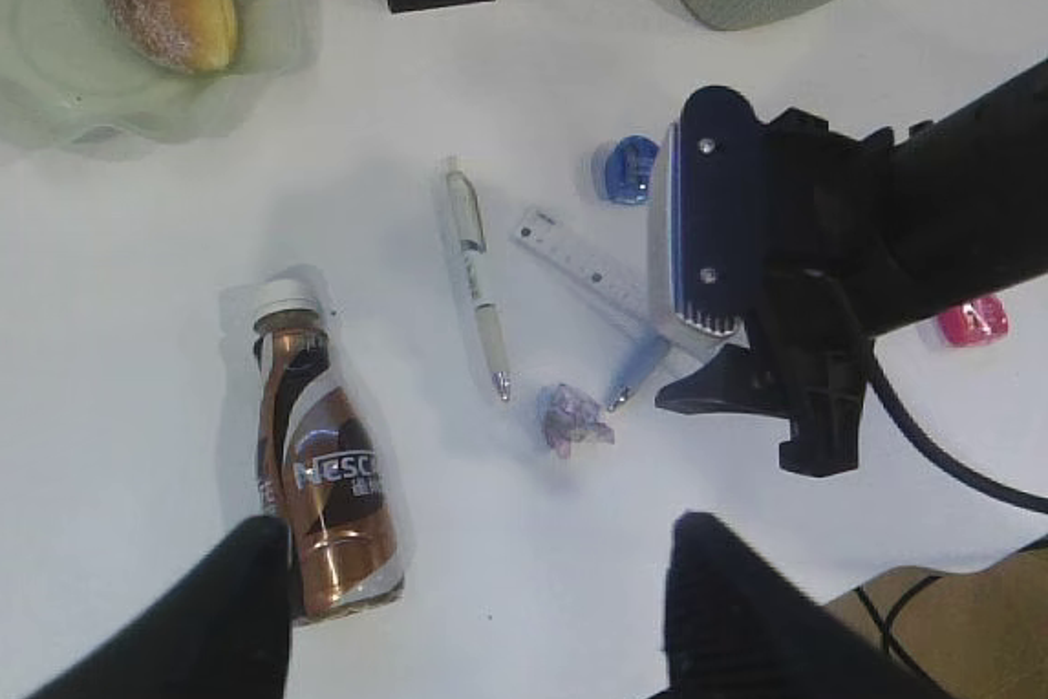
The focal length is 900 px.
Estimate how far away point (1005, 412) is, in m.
0.577
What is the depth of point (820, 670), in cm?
8.0
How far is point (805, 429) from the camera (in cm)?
28.9
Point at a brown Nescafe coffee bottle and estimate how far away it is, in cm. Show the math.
Pixel: (319, 462)
Endpoints: (268, 283), (352, 609)
Size in pixels = sqrt((352 - 268)^2 + (609 - 283)^2) = 337 px
True size: about 16.4 cm
Depth = focal length * true size / size in pixels = 900 * 16.4 / 337 = 43.8 cm
